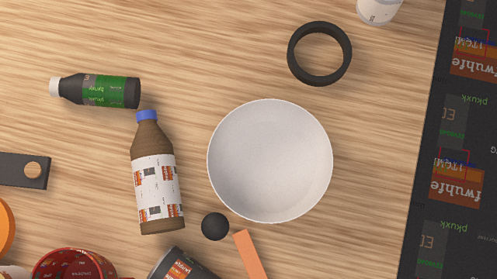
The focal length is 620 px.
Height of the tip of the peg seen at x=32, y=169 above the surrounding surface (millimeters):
6
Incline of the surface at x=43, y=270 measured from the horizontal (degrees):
88
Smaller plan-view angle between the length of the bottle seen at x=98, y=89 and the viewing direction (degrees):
85
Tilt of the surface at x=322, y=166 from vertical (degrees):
22
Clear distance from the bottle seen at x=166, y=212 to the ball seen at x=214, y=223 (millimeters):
22
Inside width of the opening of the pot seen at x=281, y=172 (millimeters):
167
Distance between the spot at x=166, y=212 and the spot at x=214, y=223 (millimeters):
67
